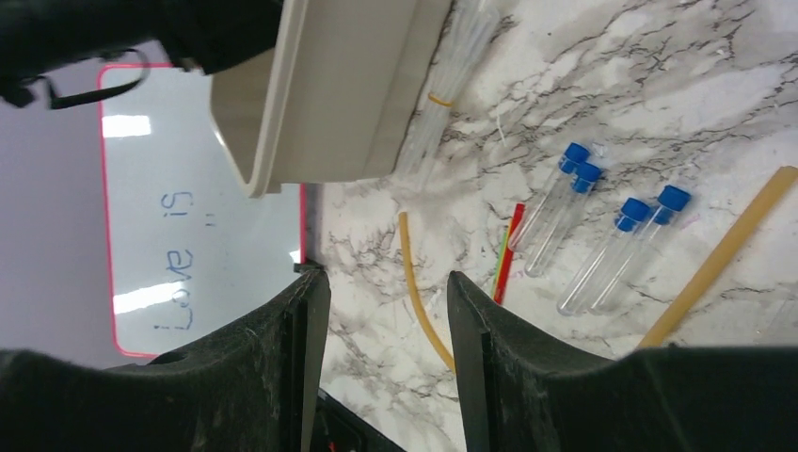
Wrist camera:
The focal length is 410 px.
- How far forward of the tool tip is the amber rubber tube at (776, 187), along the tool axis in centimetres?
- roughly 4.8 centimetres
- Which way is the amber rubber tube at (776, 187), left or right of the gripper jaws?
- right
